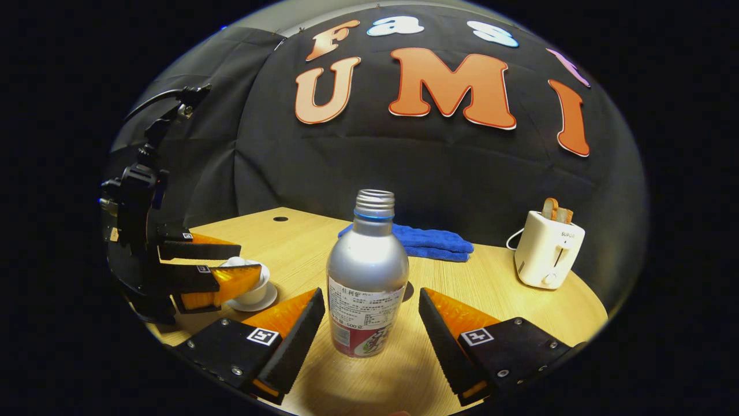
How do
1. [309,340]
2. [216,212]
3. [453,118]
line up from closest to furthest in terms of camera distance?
[309,340] < [453,118] < [216,212]

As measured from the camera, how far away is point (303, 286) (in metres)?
0.246

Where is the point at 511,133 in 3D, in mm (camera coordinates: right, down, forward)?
(337, -218, 315)

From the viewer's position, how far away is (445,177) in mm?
428

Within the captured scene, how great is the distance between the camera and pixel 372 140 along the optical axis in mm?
458

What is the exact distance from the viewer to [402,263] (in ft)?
0.350

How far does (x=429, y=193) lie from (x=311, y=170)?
14.55 inches

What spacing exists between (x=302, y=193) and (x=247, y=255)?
13.55 inches

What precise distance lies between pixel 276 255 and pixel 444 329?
33.8 cm

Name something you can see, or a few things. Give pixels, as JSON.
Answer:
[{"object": "silver aluminium water bottle", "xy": [367, 283]}]

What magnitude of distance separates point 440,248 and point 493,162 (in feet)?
0.891

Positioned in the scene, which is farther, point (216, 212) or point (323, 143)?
point (216, 212)

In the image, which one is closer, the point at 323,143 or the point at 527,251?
the point at 527,251

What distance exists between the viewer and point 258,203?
65.3cm

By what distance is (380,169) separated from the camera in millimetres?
481

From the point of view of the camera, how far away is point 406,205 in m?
0.494

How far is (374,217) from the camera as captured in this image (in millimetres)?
99

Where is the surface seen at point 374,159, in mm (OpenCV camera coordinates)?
(6, -162, 476)
